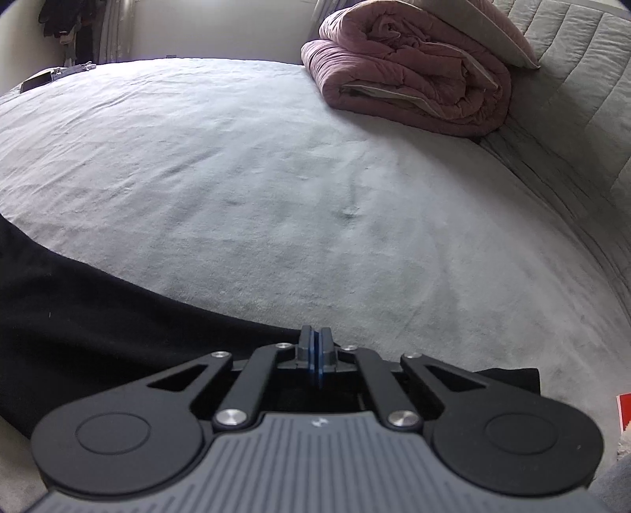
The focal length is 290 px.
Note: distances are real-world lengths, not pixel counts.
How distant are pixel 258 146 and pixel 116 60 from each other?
226.2 cm

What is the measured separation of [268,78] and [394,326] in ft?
2.654

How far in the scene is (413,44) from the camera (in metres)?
0.532

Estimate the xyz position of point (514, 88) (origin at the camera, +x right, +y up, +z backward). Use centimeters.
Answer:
(55.0, 48.7, -57.1)

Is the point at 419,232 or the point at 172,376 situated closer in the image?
the point at 172,376

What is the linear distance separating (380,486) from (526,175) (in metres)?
0.725

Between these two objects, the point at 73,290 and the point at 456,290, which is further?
the point at 456,290

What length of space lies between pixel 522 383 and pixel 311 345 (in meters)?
0.187

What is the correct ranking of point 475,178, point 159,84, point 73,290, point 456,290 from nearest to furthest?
point 73,290, point 456,290, point 475,178, point 159,84

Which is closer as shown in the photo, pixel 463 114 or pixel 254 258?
pixel 254 258

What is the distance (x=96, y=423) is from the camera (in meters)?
0.046

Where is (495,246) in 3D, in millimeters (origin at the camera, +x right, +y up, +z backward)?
(218, 20, -311)

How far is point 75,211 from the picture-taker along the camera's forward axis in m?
0.213

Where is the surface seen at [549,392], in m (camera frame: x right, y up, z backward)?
(0.204, -0.113, -0.178)

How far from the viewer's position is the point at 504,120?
0.636 meters

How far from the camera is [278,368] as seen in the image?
0.313ft

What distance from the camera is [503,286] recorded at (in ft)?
0.857

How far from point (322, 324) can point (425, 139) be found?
53.7cm

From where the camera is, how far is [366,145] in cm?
44.7

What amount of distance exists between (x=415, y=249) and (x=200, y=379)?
23.8cm

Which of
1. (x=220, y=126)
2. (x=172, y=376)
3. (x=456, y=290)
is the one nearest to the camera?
(x=172, y=376)

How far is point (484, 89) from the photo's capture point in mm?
585

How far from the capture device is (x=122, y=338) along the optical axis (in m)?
0.144
